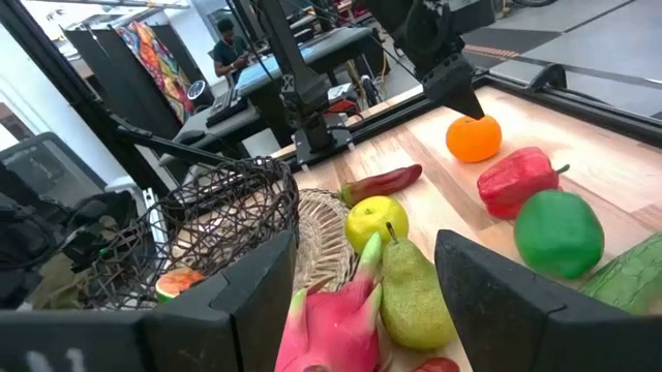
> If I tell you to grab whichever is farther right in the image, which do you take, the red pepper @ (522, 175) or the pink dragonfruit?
the red pepper
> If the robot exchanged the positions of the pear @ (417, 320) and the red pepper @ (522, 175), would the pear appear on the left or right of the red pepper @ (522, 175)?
right
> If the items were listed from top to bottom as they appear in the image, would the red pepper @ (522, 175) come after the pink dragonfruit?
no
